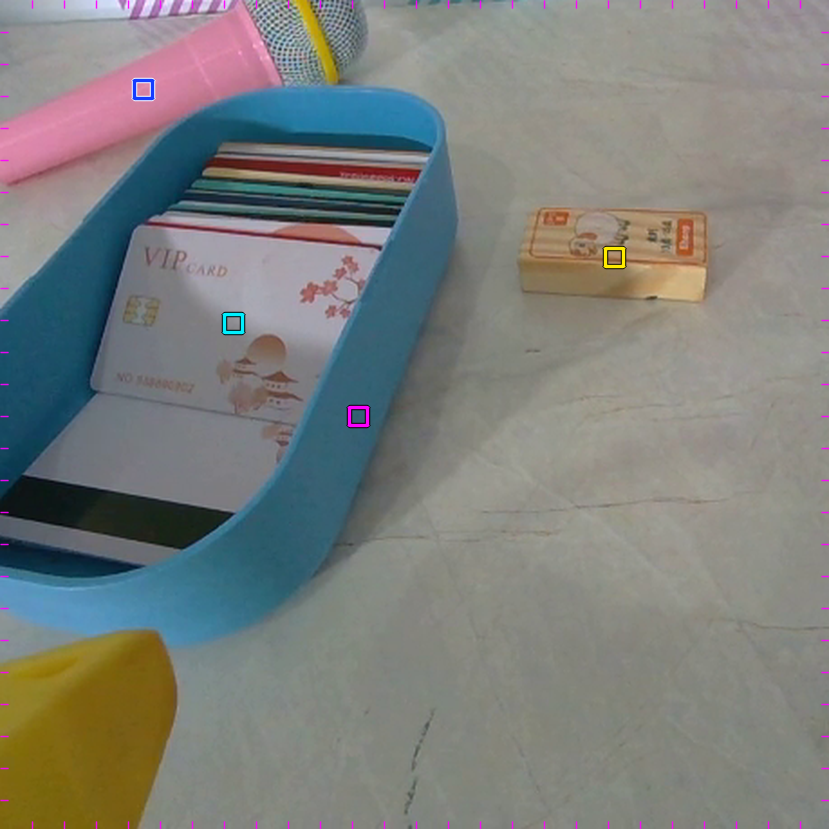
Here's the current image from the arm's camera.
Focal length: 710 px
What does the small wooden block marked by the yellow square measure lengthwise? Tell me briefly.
around 6.0 cm
